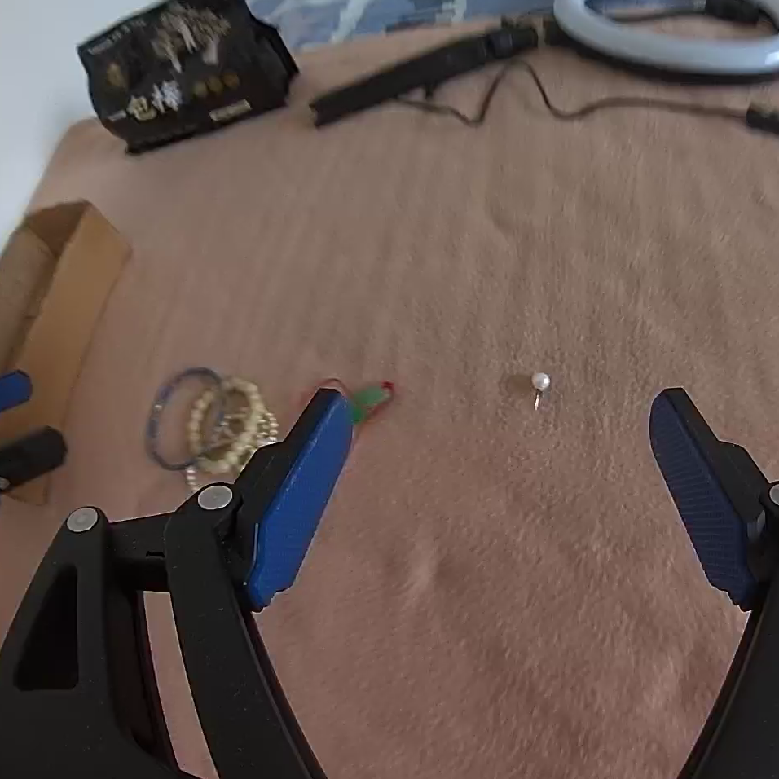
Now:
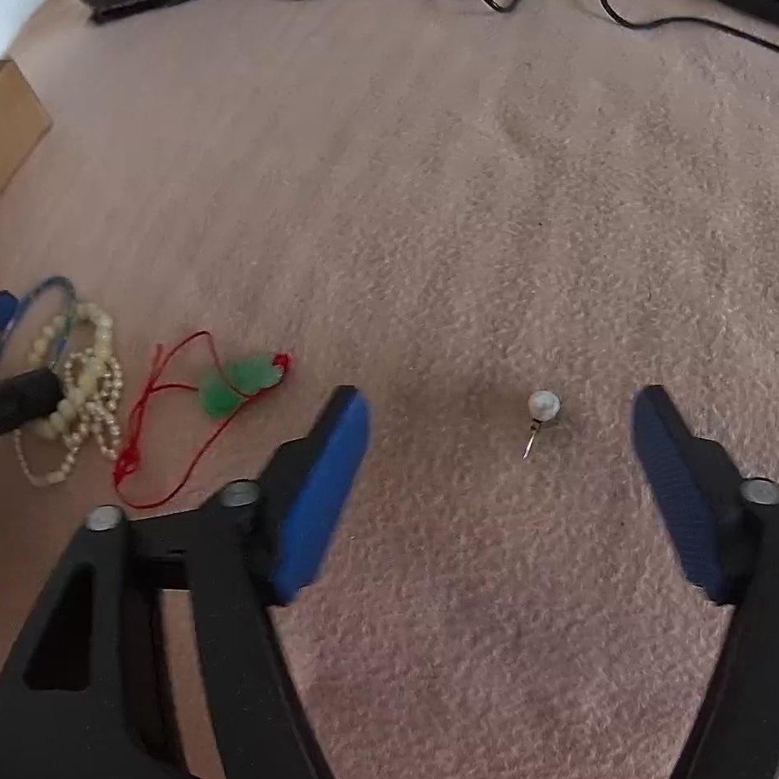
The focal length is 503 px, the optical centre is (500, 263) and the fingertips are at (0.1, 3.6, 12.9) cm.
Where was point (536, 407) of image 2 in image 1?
[536, 382]
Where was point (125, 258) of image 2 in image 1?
[250, 346]
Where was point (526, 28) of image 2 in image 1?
[494, 136]
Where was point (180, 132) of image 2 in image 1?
[261, 249]
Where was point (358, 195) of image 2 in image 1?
[409, 279]
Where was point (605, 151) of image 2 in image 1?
[559, 223]
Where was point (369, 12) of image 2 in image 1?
[377, 136]
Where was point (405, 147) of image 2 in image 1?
[431, 242]
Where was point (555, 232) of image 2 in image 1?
[533, 283]
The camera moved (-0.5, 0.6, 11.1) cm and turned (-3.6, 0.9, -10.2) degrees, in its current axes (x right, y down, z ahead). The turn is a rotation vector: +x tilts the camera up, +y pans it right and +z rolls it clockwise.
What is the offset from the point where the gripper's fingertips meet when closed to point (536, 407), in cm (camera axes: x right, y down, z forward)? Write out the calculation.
Match in image 1: (536, 382)
Lens distortion: small
Corrected for the turn = (536, 382) rotated by (3.6, -0.9, 10.2) degrees = (509, 353)
Disparity in y = 353 - 407 = -54 px
Pixels from centre = 353 - 263 = 90 px
Depth = (focal length * move down - pixels from centre * move ahead) / disparity = (503 * 0.6 - 90 * 11.1) / (-54) = (301.8 - 999) / (-54) = -697.2 / (-54) = 12.9 cm
Right of the camera = (x - centre x) * depth / focal length = (536 - 500) * 12.9 / 503 = 0.9 cm
Down from the camera = (y - centre y) * depth / focal length = (407 - 263) * 12.9 / 503 = 3.7 cm
Offset = (right, down, depth) - fingertips = (0.9, 3.7, 12.9) - (0.1, 3.6, 12.9) = (0.8, 0.1, 0.0) cm
Between the fingers? yes
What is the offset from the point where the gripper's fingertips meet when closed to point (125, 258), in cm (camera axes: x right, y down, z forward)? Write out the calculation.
Match in image 1: (250, 346)
Lens distortion: too large to triangulate
Estimated depth ≈ 16.8 cm
Right of the camera ≈ -15.7 cm
Down from the camera ≈ -0.2 cm
Offset = (right, down, depth) - fingertips = (-15.7, -0.2, 16.8) - (0.1, 3.6, 12.9) = (-15.8, -3.8, 3.9) cm
Between the fingers? no
